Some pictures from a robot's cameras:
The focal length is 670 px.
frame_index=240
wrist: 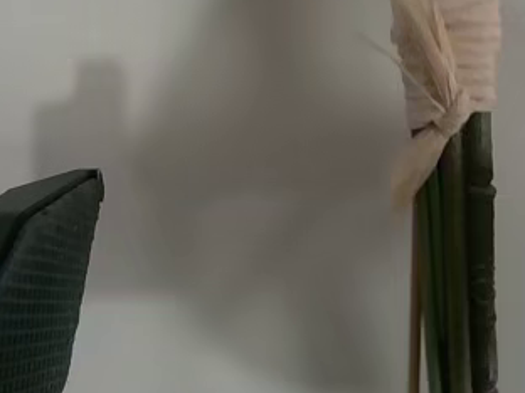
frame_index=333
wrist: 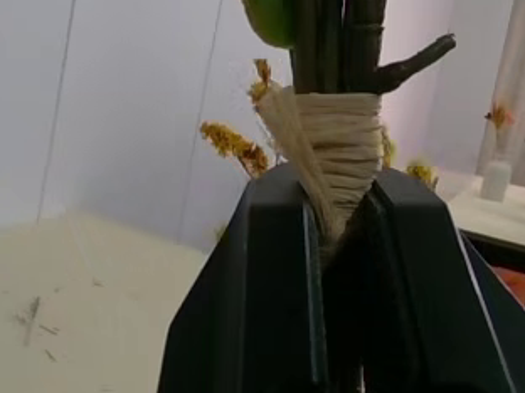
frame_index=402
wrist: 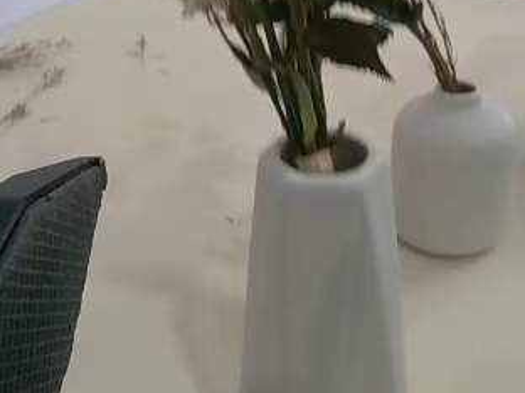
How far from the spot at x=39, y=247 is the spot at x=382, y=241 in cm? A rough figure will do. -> 14 cm
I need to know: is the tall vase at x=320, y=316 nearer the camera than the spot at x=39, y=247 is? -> No
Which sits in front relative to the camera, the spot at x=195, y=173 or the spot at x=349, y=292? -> The spot at x=349, y=292
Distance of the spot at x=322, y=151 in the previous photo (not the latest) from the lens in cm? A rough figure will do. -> 8 cm
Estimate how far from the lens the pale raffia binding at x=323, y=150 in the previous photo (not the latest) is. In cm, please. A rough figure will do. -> 8 cm
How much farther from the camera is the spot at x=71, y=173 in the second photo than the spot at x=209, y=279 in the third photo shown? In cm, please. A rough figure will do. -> 40 cm
